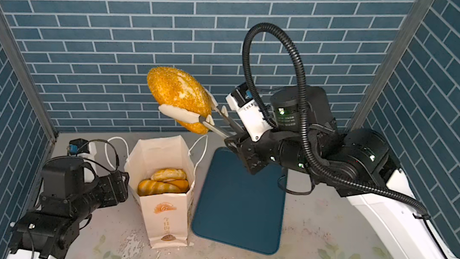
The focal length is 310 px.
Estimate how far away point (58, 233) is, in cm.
47.5
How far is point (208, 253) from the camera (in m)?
0.928
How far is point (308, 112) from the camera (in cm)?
40.2
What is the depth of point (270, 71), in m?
1.063
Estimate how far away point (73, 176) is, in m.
0.528
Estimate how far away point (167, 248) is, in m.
0.933
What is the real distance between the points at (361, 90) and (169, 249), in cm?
88.5
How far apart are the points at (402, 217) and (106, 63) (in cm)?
94.4
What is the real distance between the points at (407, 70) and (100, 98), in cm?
102.5
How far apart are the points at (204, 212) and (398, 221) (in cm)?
65.9
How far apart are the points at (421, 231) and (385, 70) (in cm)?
83.7
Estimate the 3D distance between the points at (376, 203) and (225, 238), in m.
0.603
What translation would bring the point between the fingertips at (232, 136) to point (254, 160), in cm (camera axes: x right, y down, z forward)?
2.5, 4.8, -8.7
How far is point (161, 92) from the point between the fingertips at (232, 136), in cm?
17.4
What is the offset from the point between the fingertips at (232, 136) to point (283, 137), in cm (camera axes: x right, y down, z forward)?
4.8, 1.5, -17.7
